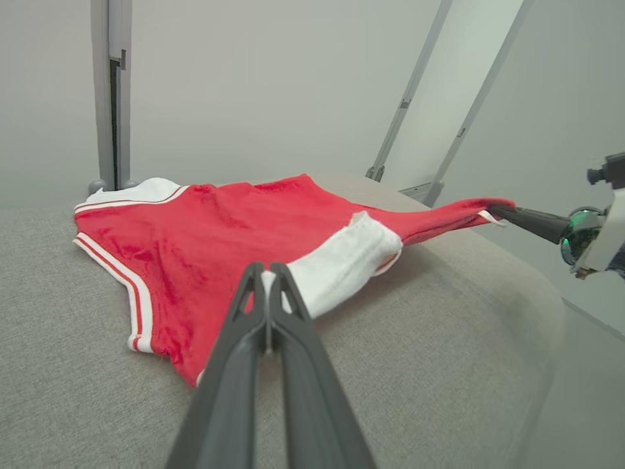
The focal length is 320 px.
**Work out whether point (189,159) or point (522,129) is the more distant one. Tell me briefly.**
When point (189,159) and point (522,129) are compared by camera distance, the farther is point (522,129).

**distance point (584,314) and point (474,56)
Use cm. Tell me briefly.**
The distance separating point (584,314) and point (474,56) is roughly 106 centimetres.

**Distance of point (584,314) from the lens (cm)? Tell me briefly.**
From the viewpoint of this photo, point (584,314) is 117 centimetres away.

